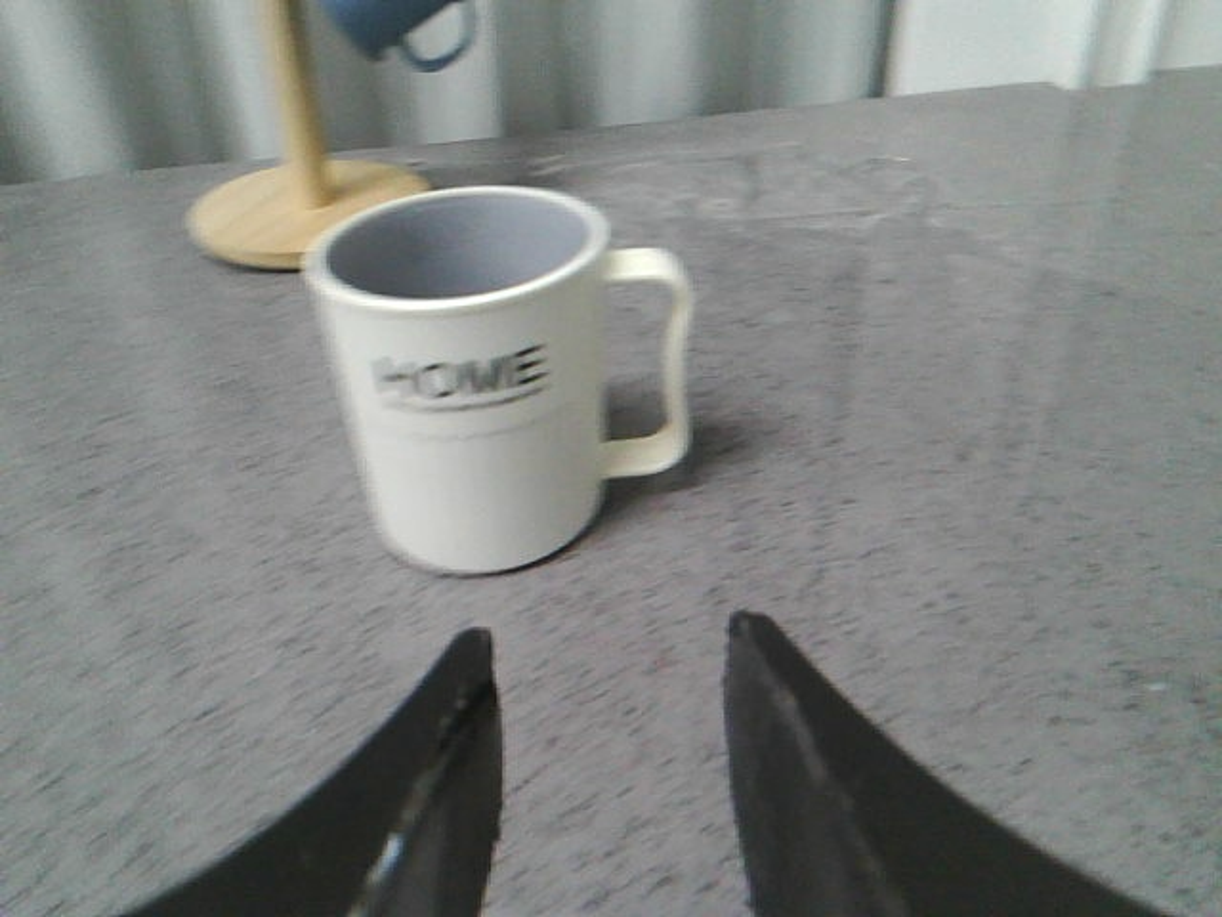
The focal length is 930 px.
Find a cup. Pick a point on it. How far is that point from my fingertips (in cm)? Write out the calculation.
Where the fingertips would meet: pixel (624, 692), depth ≈ 11.7 cm
Cup: pixel (516, 314), depth ≈ 23.3 cm
Forward = object depth - fingertip depth = 23.3 - 11.7 = 11.6 cm
Right of the fingertips ≈ -2.6 cm
Down from the fingertips ≈ -6.3 cm
Straight-line distance = sqrt(forward^2 + right^2 + down^2) = sqrt(11.6^2 + (-2.6)^2 + (-6.3)^2) = 13.5 cm
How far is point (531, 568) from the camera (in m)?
0.288
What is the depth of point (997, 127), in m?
0.596
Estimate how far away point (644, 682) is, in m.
0.247
